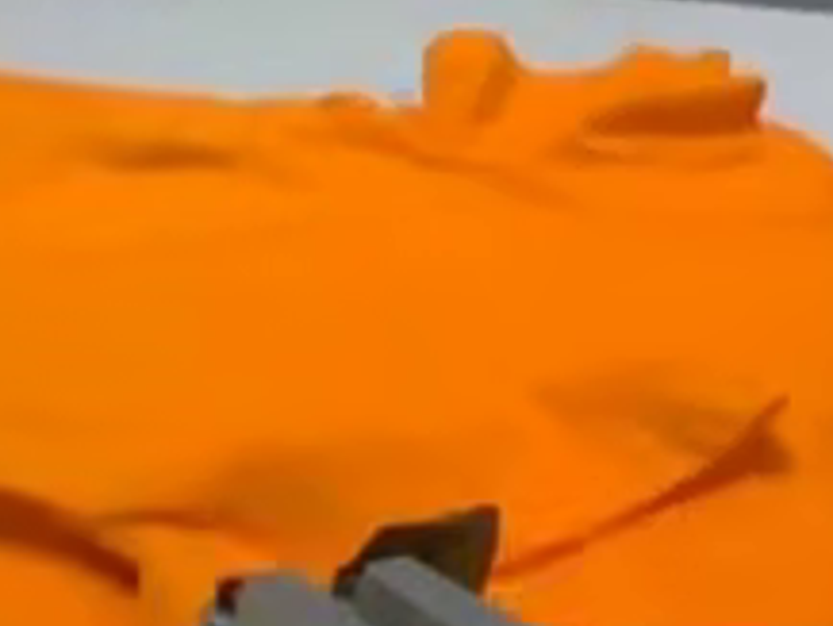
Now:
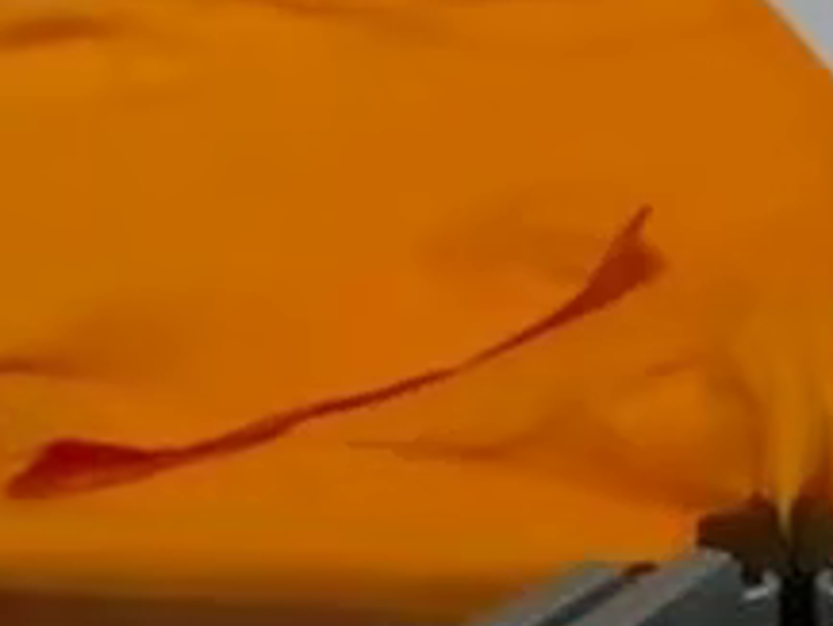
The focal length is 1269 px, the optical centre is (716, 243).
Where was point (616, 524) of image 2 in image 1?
out of view
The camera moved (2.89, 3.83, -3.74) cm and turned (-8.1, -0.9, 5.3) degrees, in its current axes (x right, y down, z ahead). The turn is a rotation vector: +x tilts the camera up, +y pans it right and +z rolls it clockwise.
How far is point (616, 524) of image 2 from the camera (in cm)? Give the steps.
In image 1: out of view, so can't triangulate
Estimated depth ≈ 26.3 cm
